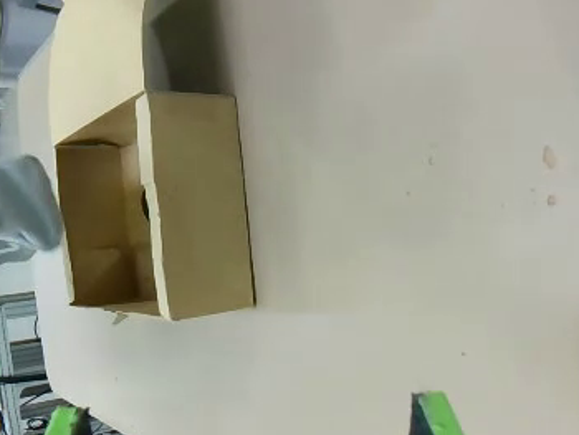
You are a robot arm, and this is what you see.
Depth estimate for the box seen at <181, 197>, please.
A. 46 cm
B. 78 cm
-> A.
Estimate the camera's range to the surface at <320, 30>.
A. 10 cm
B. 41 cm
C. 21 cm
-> B.
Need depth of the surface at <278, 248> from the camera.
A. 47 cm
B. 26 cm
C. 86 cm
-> A.
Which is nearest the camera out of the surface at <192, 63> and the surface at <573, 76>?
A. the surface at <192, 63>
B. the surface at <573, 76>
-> B.
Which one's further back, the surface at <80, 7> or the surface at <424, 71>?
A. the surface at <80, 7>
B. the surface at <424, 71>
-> A.
